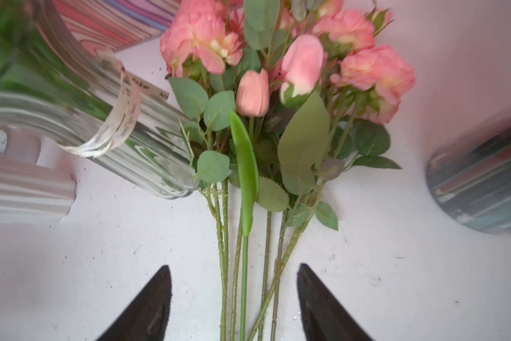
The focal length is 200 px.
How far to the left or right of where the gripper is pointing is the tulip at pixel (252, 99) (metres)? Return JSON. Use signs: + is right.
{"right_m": 0.015}
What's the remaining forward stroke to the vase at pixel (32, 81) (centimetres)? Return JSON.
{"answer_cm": 4.5}
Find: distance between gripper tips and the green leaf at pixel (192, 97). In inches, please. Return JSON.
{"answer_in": 6.6}
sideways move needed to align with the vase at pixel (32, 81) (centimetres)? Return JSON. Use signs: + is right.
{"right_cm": -10.5}
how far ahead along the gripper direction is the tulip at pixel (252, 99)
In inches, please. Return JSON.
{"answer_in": 5.5}
